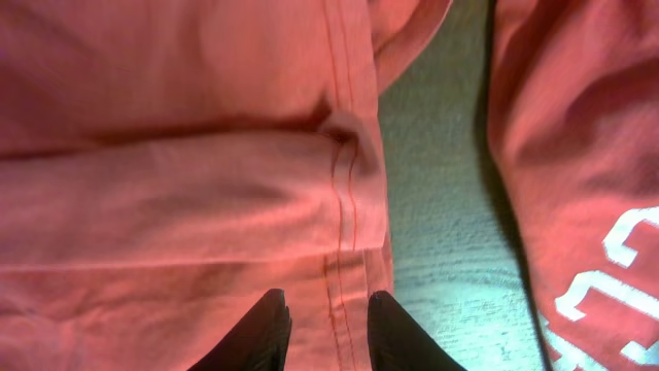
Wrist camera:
### The red cloth seen at (575, 88) — how much sideways and how much up or down to line up? [cm]
Correction is 10.8 centimetres right and 5.0 centimetres up.

### How far should I advance the hand so its fingertips are level with the red cloth seen at (575, 88)? [cm]
7.7 centimetres from the fingertips.

